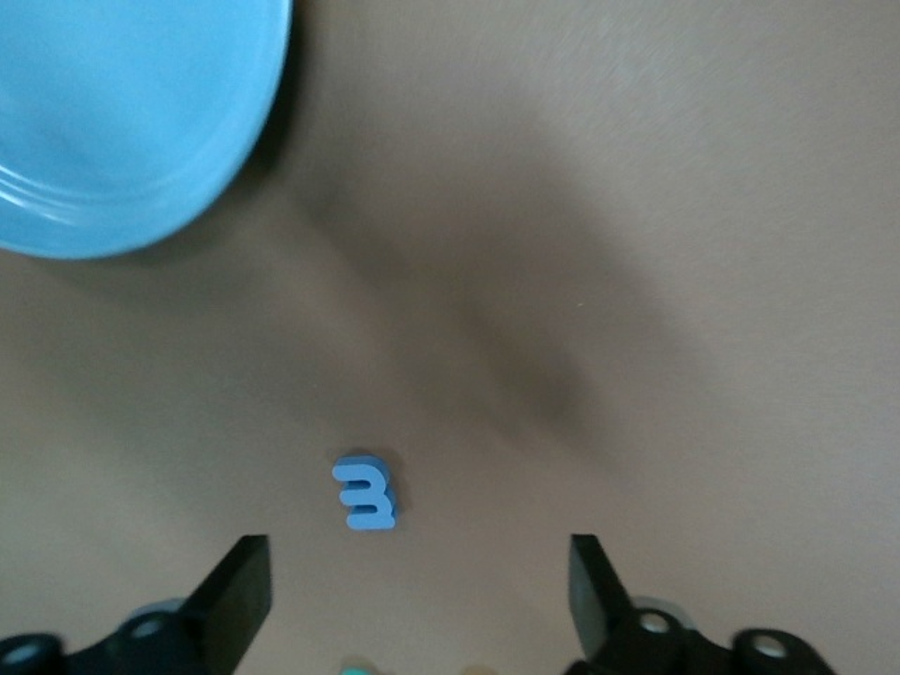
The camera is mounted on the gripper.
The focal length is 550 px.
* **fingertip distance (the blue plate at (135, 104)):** 0.185 meters
